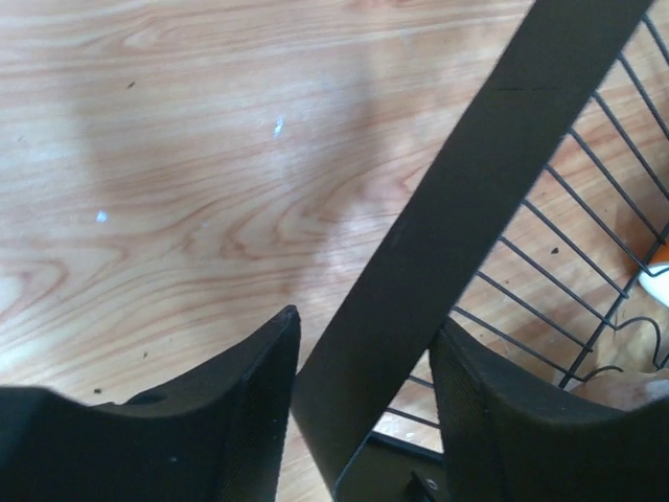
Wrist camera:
### Please give distance of pixel <183, 272> from pixel <582, 187>.
A) 11 in B) 8 in
B)

### Can you measure pixel <295, 117> to pixel <603, 27>?
A) 4 in B) 17 in C) 8 in
A)

### So how far away from us is pixel <240, 168> in this picture?
A) 3 in B) 6 in C) 1 in D) 2 in
B)

### checking depth order, pixel <214, 78> or pixel <582, 187> nearer the camera?
A) pixel <582, 187> B) pixel <214, 78>
B)

### does pixel <183, 272> exceed 10 in in distance from the camera
A) No B) Yes
A)

### Between pixel <295, 117> and pixel <87, 82>, which is nearer the lens?
A) pixel <87, 82> B) pixel <295, 117>
A)

